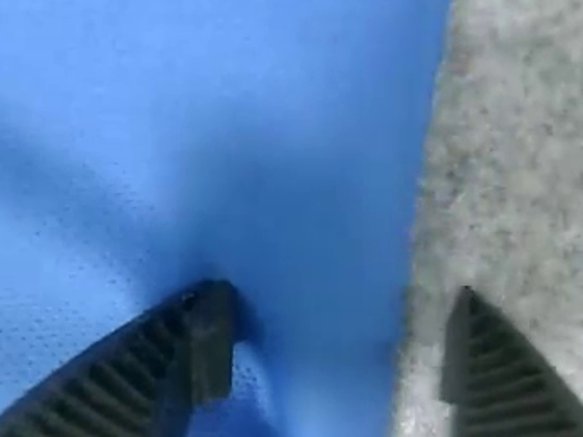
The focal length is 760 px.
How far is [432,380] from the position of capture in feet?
0.416

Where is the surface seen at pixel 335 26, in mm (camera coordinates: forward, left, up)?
(107, -6, 27)

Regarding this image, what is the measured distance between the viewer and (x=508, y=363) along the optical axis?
0.105 meters

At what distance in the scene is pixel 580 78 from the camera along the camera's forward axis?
4.28 inches

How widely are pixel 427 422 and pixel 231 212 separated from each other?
49mm

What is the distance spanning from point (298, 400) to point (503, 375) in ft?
0.124

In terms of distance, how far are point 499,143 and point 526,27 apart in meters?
0.017

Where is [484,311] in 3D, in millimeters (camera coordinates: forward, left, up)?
(116, -29, -14)

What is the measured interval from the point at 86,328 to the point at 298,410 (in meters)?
0.038

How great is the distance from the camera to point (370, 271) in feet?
0.397

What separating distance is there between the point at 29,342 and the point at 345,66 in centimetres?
6.8

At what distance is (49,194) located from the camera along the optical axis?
0.118 metres

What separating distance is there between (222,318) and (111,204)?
2.5cm

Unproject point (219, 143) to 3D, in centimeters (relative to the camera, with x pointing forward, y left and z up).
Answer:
(11.5, 1.1, 1.1)

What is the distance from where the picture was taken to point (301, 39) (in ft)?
0.353

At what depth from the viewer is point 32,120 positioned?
11.4 cm

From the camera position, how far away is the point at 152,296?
0.408 ft

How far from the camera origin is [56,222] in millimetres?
119
